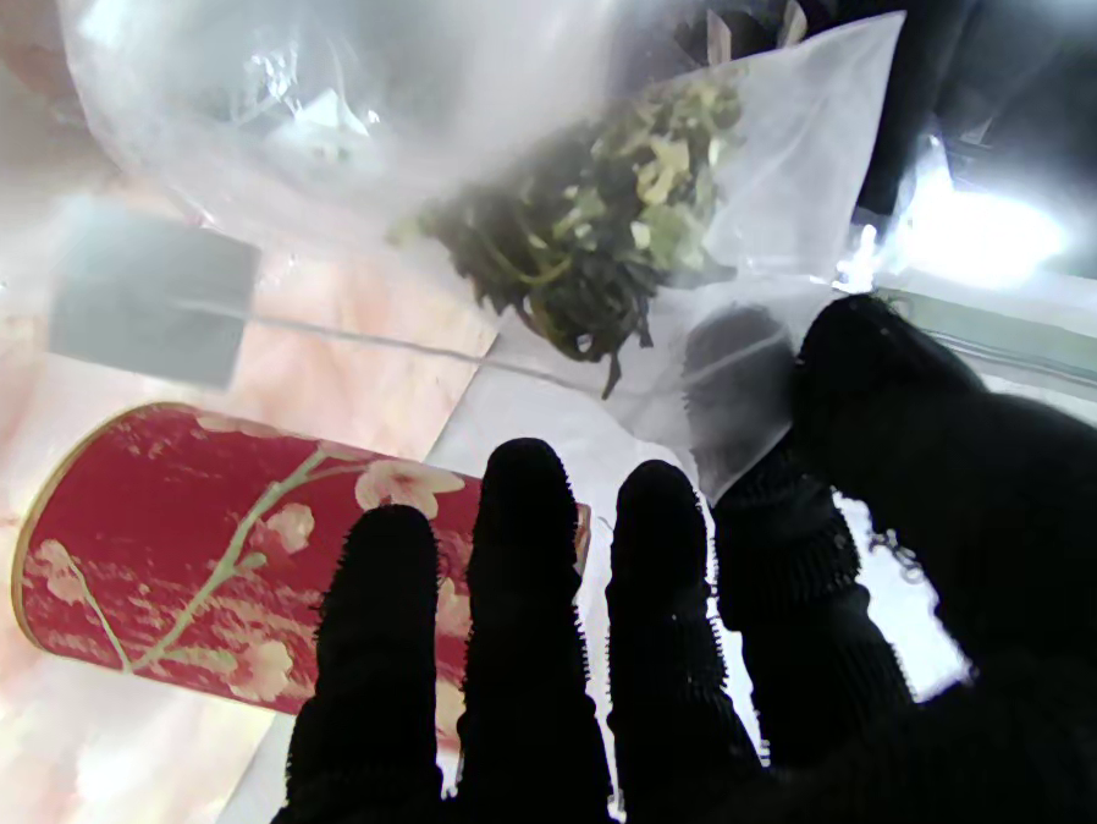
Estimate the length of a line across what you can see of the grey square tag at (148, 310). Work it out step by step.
Real size ≈ 6.1 cm
Endpoints: (133, 372), (171, 217)
Size in pixels = √((171 - 133)² + (372 - 217)²) = 160 px
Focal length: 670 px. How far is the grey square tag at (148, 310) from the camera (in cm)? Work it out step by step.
Distance = focal length × real size / size in pixels = 670 × 6.1 / 160 = 25.5 cm
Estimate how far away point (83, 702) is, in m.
0.267
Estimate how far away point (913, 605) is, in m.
0.571
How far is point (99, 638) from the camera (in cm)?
22.6
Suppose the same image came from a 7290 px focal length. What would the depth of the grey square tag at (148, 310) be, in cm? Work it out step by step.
Distance = focal length × real size / size in pixels = 7290 × 6.1 / 160 = 277.9 cm
